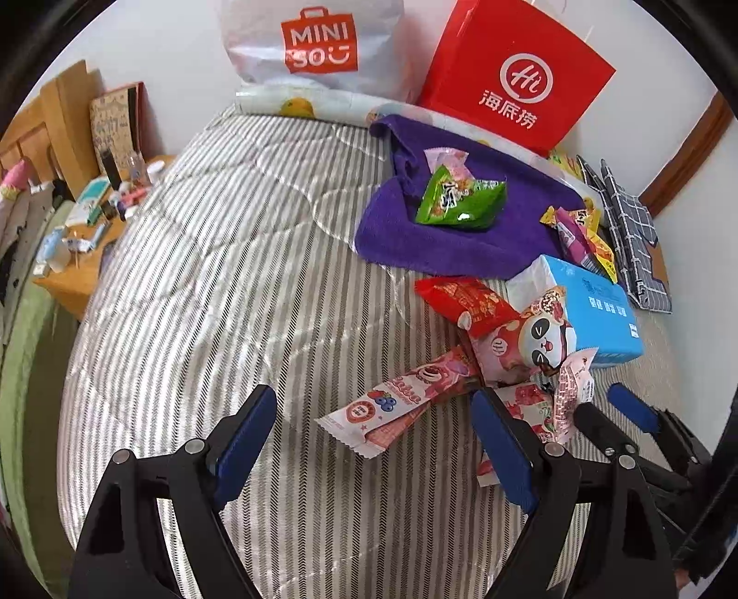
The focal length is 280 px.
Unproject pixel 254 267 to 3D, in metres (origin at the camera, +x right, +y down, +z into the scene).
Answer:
(-0.087, -0.033, 0.190)

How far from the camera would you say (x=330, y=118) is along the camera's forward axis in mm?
294

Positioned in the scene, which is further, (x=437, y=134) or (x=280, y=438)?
(x=437, y=134)

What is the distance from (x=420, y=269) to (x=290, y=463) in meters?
0.167

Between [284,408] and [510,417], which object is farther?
[284,408]

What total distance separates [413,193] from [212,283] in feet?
0.589

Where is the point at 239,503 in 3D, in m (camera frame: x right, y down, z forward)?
(-0.076, 0.107, 0.120)

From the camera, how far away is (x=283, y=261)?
199 mm

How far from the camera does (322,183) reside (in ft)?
0.818

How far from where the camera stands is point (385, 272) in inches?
8.59

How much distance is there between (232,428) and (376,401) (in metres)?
0.075

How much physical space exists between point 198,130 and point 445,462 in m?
0.702

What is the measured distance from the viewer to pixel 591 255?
24.2cm

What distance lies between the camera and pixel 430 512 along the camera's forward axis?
5.74 inches

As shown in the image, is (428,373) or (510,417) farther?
(428,373)

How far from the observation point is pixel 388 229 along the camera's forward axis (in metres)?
0.199

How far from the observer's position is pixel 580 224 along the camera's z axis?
0.948 ft

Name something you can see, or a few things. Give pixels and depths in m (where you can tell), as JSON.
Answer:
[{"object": "long pink strawberry bar", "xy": [397, 406], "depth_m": 0.137}, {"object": "wooden bedside table", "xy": [79, 258]}, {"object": "striped mattress", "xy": [199, 295], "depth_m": 0.169}]
